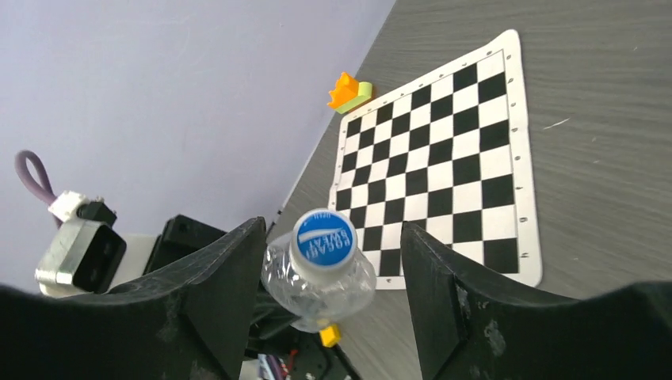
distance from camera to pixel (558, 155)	352 mm
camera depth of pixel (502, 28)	466 mm
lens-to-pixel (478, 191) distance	403 mm
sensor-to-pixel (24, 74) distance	524 mm
